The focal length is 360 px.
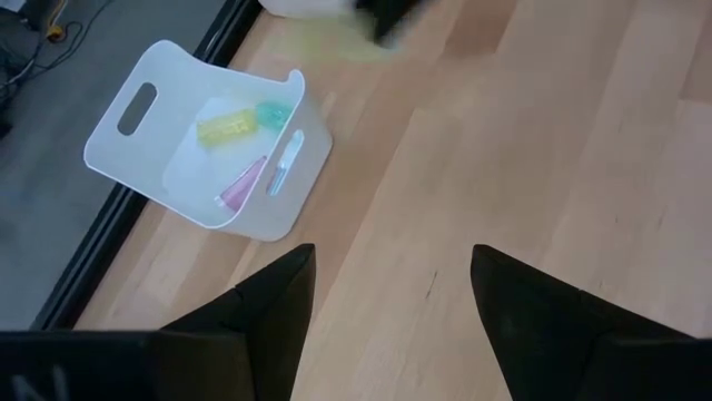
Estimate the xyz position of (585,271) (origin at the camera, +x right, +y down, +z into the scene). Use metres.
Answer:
(0.157, 0.047, 0.248)

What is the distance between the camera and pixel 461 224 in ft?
0.935

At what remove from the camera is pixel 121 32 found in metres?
1.927

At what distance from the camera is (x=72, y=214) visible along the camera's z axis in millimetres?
1569

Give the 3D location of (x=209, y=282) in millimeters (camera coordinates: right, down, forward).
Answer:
(-140, 73, 336)

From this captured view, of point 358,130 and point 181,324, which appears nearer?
point 181,324

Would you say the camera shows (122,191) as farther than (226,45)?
No

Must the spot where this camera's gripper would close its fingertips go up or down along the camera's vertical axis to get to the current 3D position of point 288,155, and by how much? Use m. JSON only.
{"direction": "up", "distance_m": 0.058}

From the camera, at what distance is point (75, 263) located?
0.372 metres

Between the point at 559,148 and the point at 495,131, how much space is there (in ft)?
0.164

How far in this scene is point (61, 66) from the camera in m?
2.004

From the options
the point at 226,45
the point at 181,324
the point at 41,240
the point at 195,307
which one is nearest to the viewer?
the point at 181,324

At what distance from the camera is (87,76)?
1899 millimetres

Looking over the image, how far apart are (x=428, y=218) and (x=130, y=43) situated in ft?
7.165

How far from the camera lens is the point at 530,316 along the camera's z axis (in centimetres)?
7.3

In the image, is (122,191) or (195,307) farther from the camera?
(122,191)

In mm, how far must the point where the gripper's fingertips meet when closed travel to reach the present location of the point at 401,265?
182

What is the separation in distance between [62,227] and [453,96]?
1867mm

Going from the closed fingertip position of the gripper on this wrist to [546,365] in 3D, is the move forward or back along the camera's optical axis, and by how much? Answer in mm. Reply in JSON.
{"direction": "back", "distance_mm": 42}

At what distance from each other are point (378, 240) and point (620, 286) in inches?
6.78

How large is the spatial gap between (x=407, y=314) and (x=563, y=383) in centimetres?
21.7

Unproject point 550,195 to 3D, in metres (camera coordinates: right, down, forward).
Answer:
(0.145, -0.006, 0.272)

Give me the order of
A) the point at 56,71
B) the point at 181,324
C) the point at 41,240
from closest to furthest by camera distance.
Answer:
the point at 181,324 < the point at 41,240 < the point at 56,71

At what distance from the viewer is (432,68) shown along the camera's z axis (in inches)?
13.44

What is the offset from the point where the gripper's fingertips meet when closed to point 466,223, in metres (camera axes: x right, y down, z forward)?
(0.074, -0.004, 0.174)

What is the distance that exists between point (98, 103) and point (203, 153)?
1879 millimetres

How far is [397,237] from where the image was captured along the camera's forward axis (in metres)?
0.296
